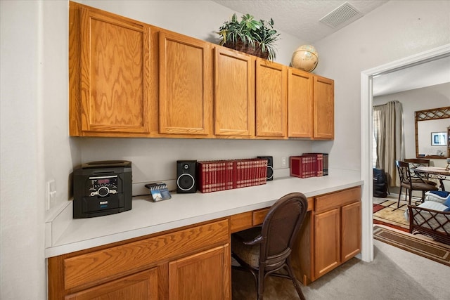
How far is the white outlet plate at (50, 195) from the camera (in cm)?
86.7
